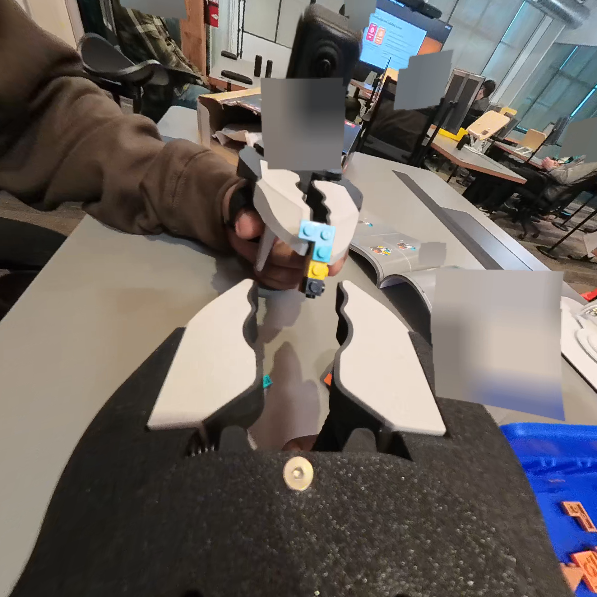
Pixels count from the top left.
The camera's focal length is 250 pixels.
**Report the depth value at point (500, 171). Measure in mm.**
approx. 2037 mm

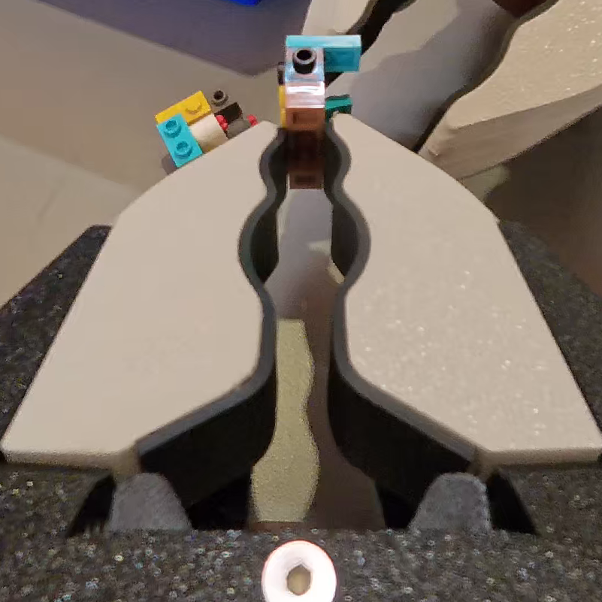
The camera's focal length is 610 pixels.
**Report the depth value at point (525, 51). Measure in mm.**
approx. 120 mm

